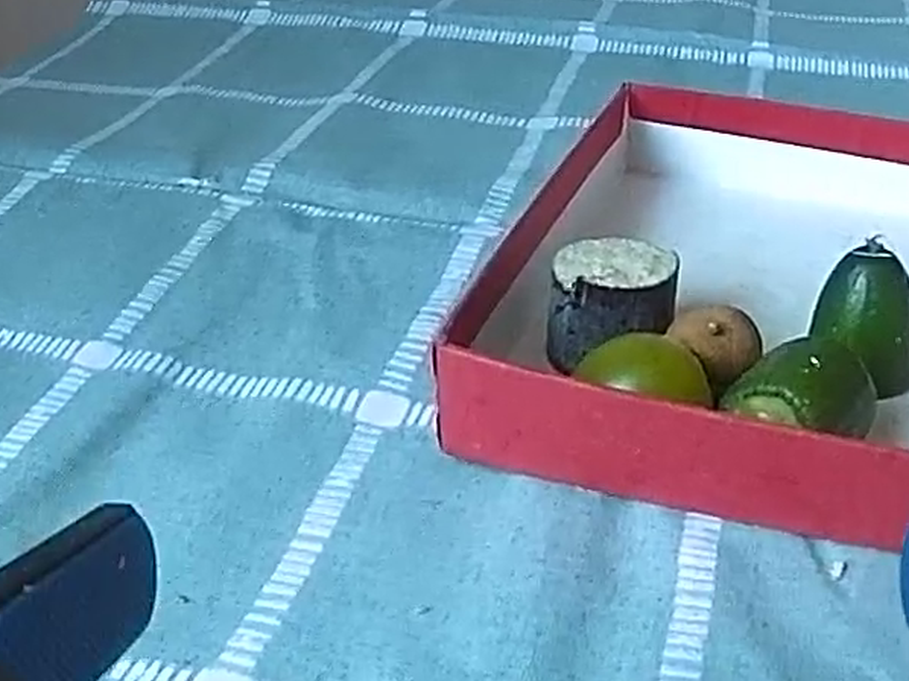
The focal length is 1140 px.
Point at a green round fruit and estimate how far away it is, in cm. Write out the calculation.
Position in the image: (643, 368)
Opposite edges: (591, 351), (707, 379)
Size in pixels = √((707 - 591)² + (379 - 351)²) = 119 px
Real size ≈ 2.8 cm
Depth = focal length × real size / size in pixels = 1140 × 2.8 / 119 = 26.8 cm
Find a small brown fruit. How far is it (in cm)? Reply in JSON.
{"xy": [716, 335], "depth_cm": 28.3}
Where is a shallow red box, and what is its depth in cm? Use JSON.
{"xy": [868, 487], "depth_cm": 23.8}
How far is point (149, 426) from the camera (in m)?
0.288
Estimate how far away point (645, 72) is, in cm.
54.0
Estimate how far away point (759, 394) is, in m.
0.254
